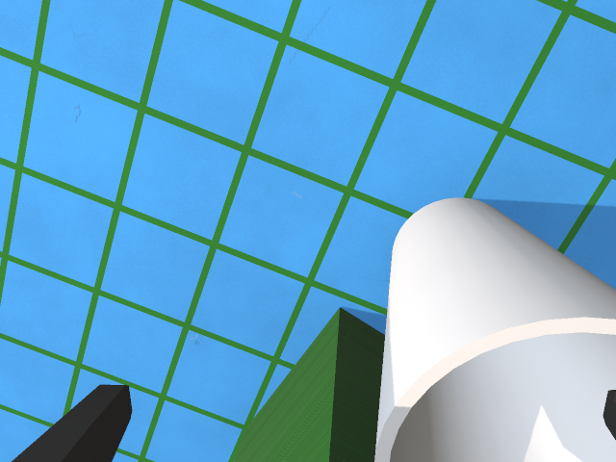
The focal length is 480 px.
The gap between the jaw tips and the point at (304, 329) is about 5 inches.
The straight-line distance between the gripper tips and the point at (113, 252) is 6 inches.
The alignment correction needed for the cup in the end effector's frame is 1 inch to the right and 1 inch up.
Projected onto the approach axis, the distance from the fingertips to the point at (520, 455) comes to 1 inch.
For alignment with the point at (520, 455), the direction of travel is right.
